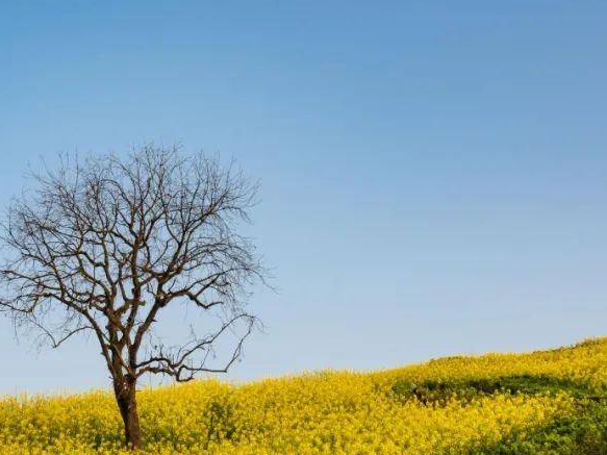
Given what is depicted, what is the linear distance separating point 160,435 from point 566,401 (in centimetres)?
1108

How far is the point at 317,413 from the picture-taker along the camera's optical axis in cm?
2937

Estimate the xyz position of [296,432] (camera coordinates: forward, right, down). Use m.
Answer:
(25.73, -0.19, 5.34)

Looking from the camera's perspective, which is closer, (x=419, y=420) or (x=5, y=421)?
(x=419, y=420)

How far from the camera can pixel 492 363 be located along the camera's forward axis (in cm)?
4104

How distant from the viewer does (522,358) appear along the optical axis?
42.3 m

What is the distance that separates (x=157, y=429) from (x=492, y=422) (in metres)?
10.6

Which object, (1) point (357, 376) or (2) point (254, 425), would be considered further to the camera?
(1) point (357, 376)

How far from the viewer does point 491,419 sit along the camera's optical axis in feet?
73.7

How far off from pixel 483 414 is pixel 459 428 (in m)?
3.53

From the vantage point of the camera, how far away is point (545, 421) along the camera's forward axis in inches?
864

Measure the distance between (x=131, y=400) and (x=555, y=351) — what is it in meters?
24.8

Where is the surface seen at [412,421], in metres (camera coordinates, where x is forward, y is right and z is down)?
(24.13, 2.66, 4.72)

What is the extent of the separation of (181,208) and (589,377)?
14929 millimetres

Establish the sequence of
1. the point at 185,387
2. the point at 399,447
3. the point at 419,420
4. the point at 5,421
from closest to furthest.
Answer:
the point at 399,447, the point at 419,420, the point at 5,421, the point at 185,387

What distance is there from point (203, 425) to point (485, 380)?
10345mm

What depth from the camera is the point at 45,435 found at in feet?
90.8

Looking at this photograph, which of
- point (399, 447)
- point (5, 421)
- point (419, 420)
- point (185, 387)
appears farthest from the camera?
point (185, 387)

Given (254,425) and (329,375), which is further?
(329,375)

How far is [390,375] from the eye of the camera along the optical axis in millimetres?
38814

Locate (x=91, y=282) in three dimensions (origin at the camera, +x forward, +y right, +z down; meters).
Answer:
(26.22, -5.64, 1.47)

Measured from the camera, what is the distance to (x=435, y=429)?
21.7m

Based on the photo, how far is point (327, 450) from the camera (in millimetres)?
20303
